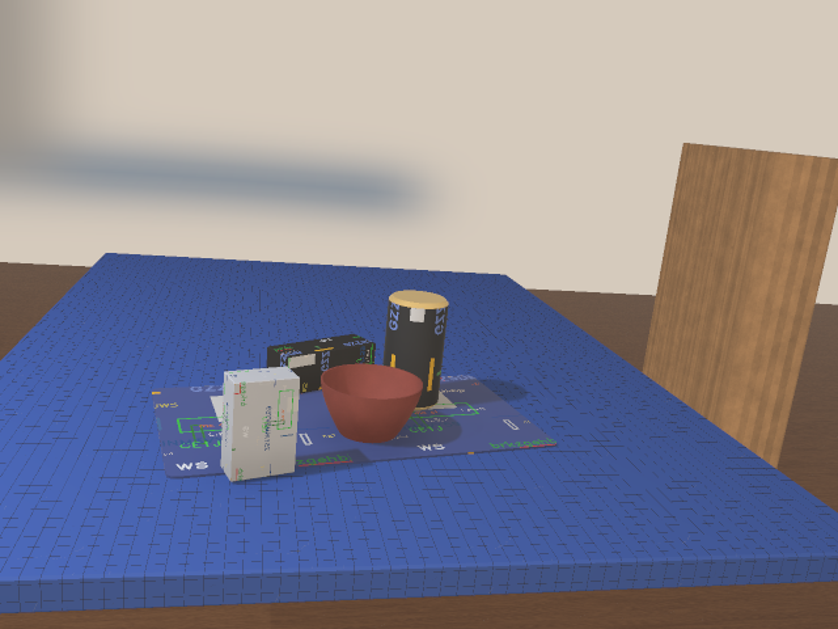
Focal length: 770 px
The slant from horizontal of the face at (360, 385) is 69 degrees.
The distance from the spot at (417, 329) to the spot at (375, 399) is 4.8 inches.
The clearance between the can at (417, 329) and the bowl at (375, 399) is 0.7 inches.
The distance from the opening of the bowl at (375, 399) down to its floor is 1.9 inches.
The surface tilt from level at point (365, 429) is 64 degrees.
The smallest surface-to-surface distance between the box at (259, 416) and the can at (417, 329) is 6.9 inches.
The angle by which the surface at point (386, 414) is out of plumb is 18 degrees.
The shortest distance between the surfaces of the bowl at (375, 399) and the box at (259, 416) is 2.2 inches.
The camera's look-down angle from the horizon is 15 degrees.
